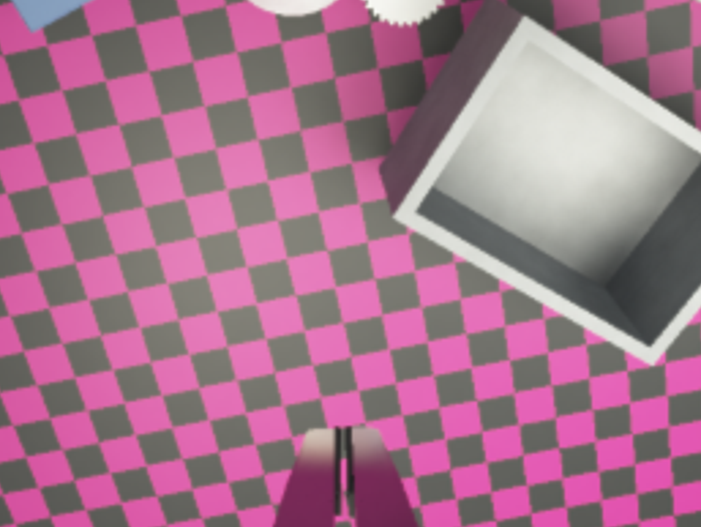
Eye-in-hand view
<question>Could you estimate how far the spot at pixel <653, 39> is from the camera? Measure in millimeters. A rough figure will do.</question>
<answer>547 mm.</answer>
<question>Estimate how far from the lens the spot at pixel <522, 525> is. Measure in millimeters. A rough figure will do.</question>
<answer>669 mm.</answer>
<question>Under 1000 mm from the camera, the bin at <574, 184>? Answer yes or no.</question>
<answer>Yes.</answer>
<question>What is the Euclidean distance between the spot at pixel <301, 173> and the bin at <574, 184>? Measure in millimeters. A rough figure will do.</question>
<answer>162 mm.</answer>
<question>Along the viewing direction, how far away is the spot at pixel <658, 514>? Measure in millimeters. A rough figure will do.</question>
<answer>672 mm.</answer>
